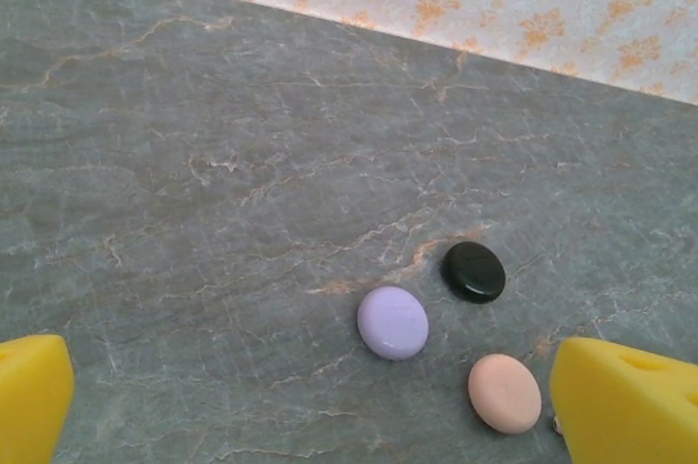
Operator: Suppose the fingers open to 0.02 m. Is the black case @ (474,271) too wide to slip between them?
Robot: Yes.
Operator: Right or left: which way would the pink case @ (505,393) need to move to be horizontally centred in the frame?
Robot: Left.
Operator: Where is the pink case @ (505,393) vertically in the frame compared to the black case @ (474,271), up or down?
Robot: Down.
